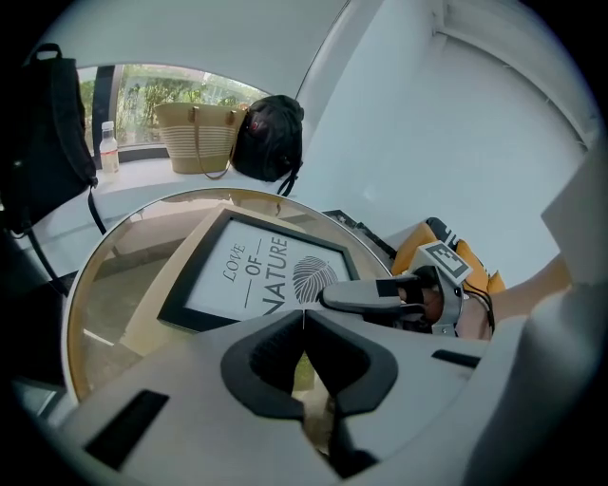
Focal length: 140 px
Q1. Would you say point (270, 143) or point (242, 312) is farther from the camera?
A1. Point (270, 143).

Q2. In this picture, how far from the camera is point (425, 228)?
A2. 997 millimetres.

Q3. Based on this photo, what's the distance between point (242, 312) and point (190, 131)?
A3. 600 millimetres.

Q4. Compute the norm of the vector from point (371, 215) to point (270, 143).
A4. 1455 millimetres.

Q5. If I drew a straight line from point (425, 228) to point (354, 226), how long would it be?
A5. 796 millimetres.

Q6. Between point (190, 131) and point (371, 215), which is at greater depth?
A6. Point (371, 215).

